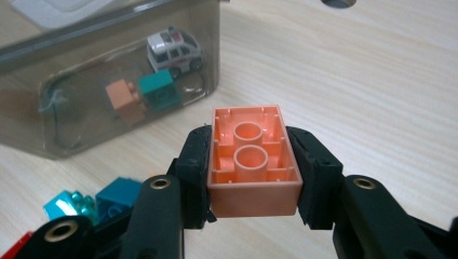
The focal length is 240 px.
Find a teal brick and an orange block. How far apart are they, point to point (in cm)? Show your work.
Teal brick: pixel (160, 90), depth: about 21.0 cm
Orange block: pixel (124, 99), depth: about 19.7 cm
Gap in the image plane: about 2.9 cm
Depth gap = 21.0 - 19.7 = 1.3 cm
Distance = sqrt(gap in the image plane^2 + depth gap^2) = sqrt(2.9^2 + 1.3^2) = 3.2 cm
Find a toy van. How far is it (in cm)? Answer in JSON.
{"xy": [174, 49], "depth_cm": 17.7}
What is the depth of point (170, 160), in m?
0.225
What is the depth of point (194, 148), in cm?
8.5
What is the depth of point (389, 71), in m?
0.262
